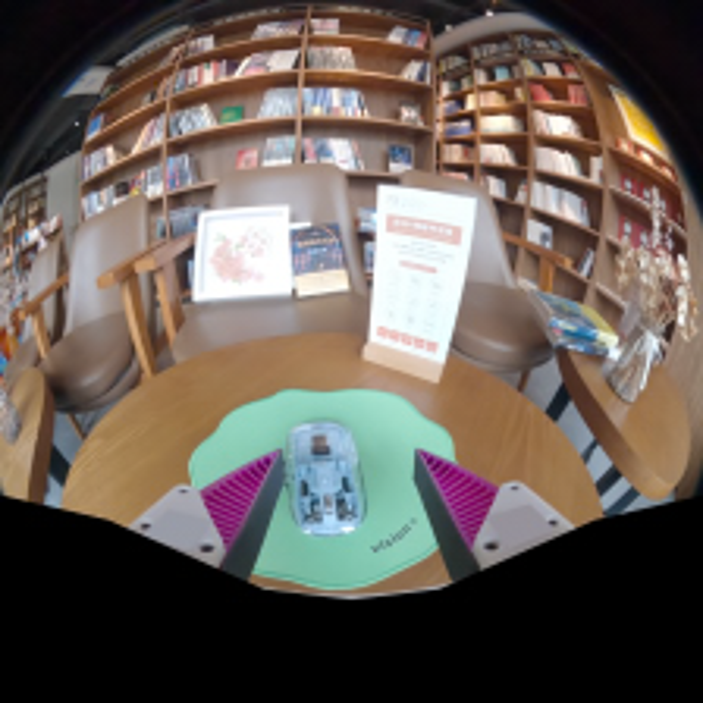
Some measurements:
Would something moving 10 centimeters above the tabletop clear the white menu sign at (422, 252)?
No.
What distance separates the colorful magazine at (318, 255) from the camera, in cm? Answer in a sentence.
It's about 77.4 centimeters away.
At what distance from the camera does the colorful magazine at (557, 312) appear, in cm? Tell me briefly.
Close to 43.6 centimeters.
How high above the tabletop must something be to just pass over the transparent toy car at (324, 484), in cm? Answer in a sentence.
It reaches 2.2 centimeters.
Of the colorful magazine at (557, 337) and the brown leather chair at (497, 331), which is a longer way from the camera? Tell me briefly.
The brown leather chair, I'd say.
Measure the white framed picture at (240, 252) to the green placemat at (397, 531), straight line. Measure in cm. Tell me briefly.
Approximately 79.1 centimeters.
